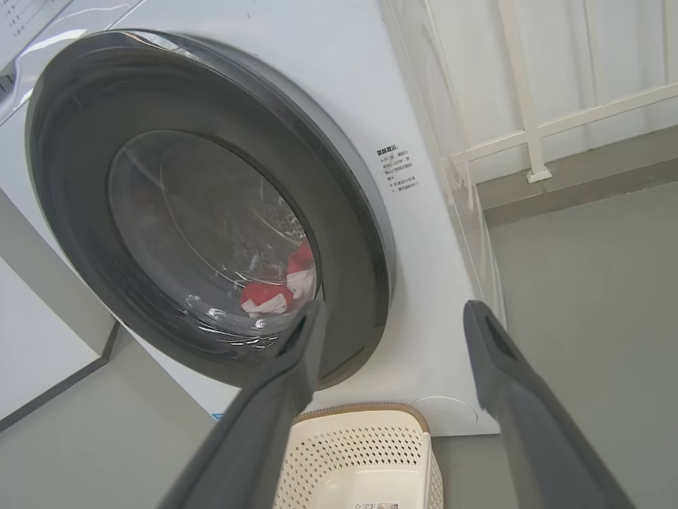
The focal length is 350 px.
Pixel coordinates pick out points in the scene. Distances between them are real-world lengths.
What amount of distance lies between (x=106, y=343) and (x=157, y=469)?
4.013 ft

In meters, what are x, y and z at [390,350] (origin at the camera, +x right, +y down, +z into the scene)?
(0.073, 0.138, 0.489)

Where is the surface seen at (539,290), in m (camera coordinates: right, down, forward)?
(0.492, 0.088, 0.799)

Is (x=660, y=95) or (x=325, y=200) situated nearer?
(x=325, y=200)

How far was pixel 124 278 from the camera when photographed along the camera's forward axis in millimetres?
563

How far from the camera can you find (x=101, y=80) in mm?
369

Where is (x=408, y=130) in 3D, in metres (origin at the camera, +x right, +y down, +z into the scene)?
(0.066, -0.118, 0.335)

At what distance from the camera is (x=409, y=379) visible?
1.677 ft

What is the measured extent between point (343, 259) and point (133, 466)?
3.223 feet

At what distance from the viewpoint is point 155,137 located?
0.459 meters

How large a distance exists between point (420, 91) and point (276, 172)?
0.166 meters

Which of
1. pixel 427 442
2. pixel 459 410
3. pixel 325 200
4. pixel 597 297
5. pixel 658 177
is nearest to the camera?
pixel 325 200

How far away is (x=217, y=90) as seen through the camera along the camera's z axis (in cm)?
32.5

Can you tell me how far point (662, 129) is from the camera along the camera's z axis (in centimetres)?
107.3

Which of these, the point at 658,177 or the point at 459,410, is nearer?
the point at 459,410

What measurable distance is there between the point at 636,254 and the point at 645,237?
83 mm

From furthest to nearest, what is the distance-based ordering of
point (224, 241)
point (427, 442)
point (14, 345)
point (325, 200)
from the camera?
1. point (14, 345)
2. point (224, 241)
3. point (427, 442)
4. point (325, 200)

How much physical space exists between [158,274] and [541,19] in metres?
1.249

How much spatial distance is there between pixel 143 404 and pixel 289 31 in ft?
4.235

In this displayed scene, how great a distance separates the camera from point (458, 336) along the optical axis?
43.9cm

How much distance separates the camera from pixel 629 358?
1.785 ft

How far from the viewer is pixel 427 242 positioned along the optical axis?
0.386 meters

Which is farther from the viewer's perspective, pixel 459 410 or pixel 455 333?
pixel 459 410
